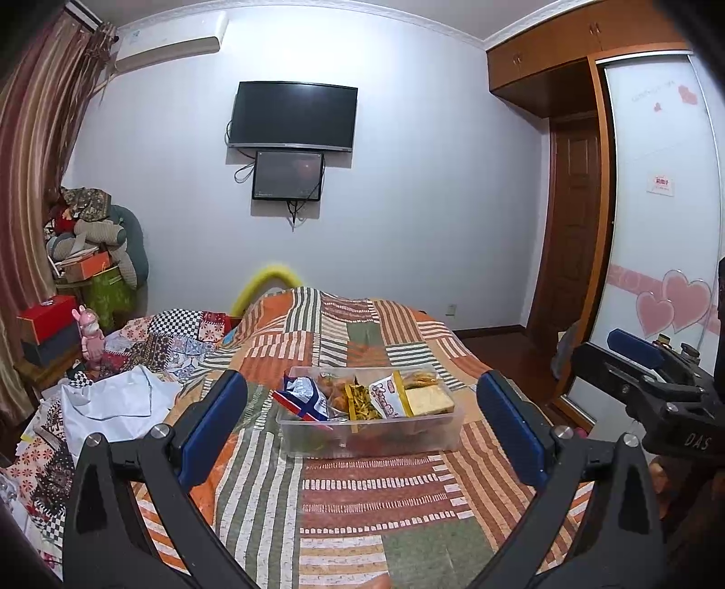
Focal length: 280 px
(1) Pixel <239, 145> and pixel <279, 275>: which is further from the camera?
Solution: pixel <279, 275>
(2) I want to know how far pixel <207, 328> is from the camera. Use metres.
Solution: approximately 0.97 meters
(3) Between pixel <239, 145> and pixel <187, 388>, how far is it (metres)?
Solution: approximately 1.37 meters
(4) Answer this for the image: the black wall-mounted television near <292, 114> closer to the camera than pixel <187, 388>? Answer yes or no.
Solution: no
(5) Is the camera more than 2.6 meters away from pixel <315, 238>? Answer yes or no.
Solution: no
